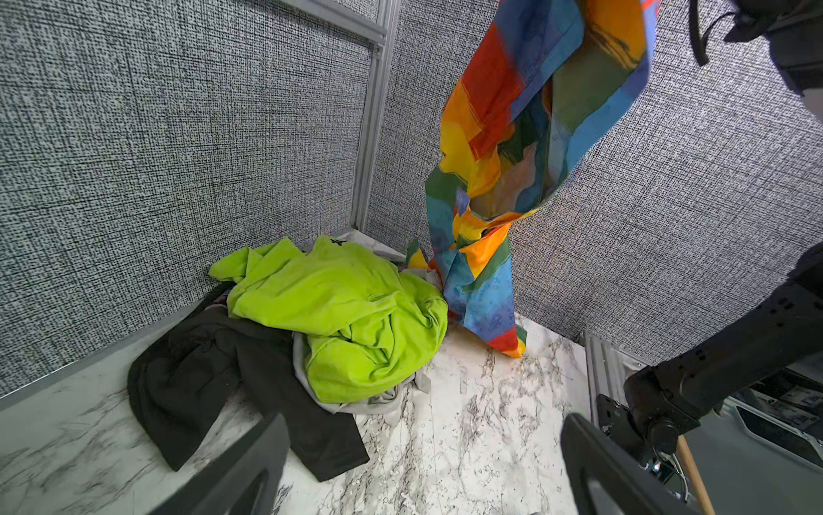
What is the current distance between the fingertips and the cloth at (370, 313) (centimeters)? Measured from the fingertips, the cloth at (370, 313) is 35.9 centimeters away.
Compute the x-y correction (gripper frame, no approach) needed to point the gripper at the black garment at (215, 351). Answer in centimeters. Aligning the claw with the black garment at (215, 351) in the end effector's frame takes 25.7 centimeters left and 16.8 centimeters down.
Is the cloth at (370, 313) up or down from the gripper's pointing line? To aim directly at the cloth at (370, 313), the end effector must shift, in its own frame, down.
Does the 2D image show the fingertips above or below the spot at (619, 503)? The fingertips appear above the spot at (619, 503) in the 2D image.
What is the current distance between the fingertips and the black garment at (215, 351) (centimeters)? Measured from the fingertips, the black garment at (215, 351) is 37.8 centimeters away.
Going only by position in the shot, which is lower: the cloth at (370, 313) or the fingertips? The fingertips are lower in the shot.
